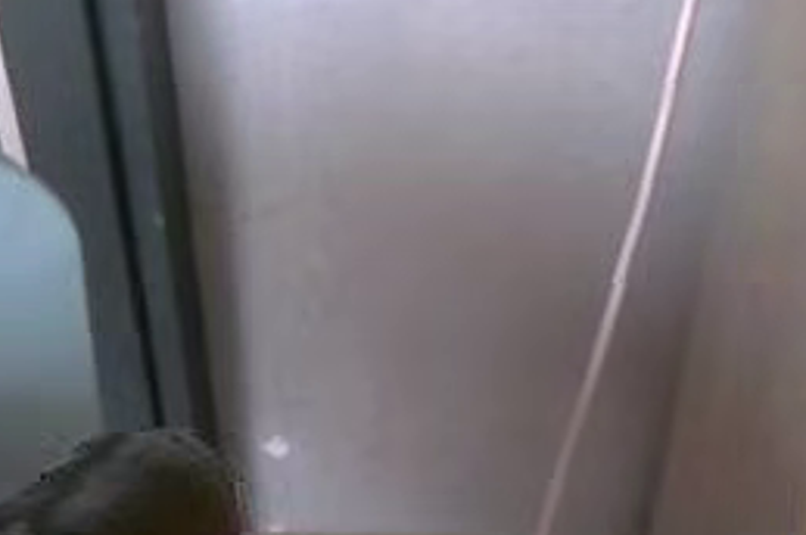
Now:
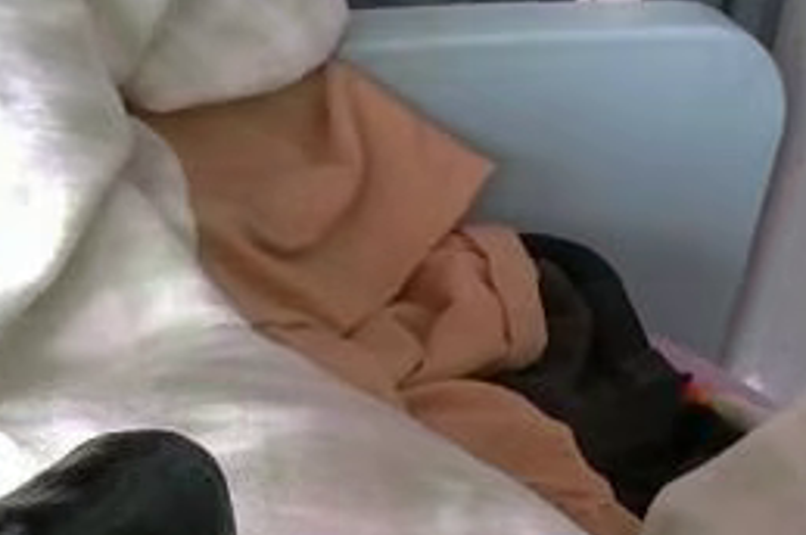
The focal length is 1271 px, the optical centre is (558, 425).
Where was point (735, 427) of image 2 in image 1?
out of view
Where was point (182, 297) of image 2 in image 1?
out of view
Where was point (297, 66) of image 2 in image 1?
out of view
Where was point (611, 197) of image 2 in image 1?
out of view
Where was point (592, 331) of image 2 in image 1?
out of view
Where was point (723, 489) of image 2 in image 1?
out of view
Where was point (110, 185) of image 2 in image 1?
out of view
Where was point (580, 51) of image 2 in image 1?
out of view
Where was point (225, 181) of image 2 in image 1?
out of view
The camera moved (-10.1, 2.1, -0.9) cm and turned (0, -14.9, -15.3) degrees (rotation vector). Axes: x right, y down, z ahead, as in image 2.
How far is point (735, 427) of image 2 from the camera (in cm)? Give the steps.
Match in image 1: out of view, so can't triangulate
Depth by eye ~ 32.4 cm
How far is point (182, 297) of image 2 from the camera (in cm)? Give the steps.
Match in image 1: out of view, so can't triangulate
Depth by eye ~ 23.9 cm
